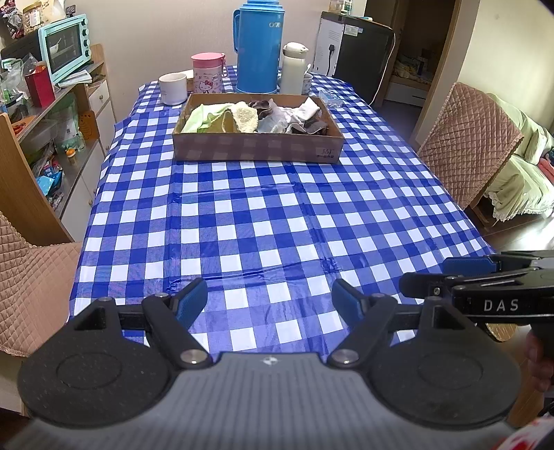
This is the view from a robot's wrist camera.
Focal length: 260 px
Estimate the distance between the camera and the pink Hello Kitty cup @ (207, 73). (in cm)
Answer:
63 centimetres.
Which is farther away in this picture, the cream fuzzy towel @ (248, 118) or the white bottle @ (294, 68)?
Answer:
The white bottle.
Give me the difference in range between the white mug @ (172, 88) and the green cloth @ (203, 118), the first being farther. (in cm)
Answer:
14 centimetres.
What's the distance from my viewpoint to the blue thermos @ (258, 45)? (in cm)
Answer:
59 centimetres.
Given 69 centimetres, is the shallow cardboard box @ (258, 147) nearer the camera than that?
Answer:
Yes.
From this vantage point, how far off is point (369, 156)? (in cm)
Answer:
57 centimetres.
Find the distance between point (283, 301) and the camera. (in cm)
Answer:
32 centimetres.
